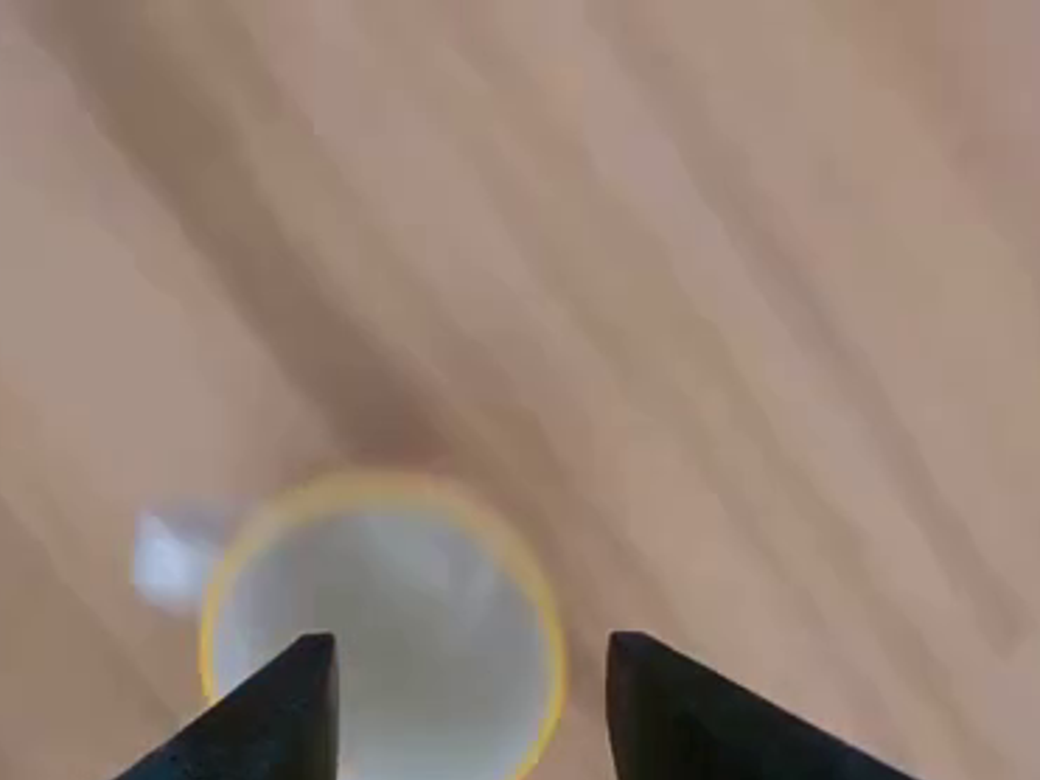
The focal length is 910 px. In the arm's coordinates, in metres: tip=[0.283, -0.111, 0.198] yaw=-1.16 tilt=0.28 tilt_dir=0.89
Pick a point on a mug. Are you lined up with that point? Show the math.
Mug: at (382, 688)
Going straight down, the gripper lands at: (509, 498)
Error right in the image ≈ -0.028 m
Error up in the image ≈ -0.036 m
Image right, in the arm's axes = (cos(yaw), sin(yaw)) = (cos(-1.16), sin(-1.16)) = (0.399, -0.917)
Image up, in the arm's axes = (-sin(yaw), cos(yaw)) = (0.917, 0.399)
Move = error right × image right + error up × image up = -0.028 × (0.399, -0.917) + (-0.036) × (0.917, 0.399) = (-0.044, 0.011) m
New position = tip + move = (0.283, -0.111) + (-0.044, 0.011) = (0.239, -0.100) m
Length of the move = √((-0.044)² + 0.011²) = 0.045 m
Lined up (within 0.02 m)? 0.045 ≥ 0.02, so no
